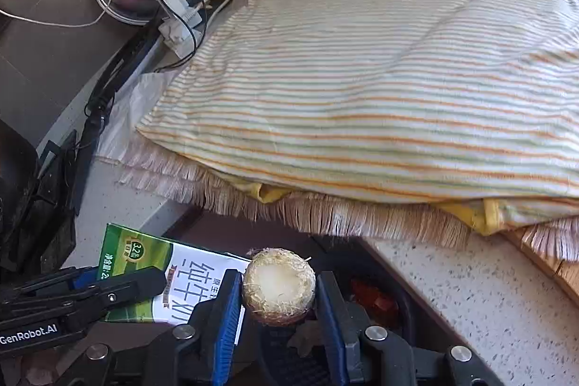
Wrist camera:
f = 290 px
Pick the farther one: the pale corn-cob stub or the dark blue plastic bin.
The dark blue plastic bin

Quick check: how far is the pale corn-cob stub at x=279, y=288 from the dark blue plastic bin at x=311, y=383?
About 43.5 centimeters

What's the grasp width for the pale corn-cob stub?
About 2.8 centimeters

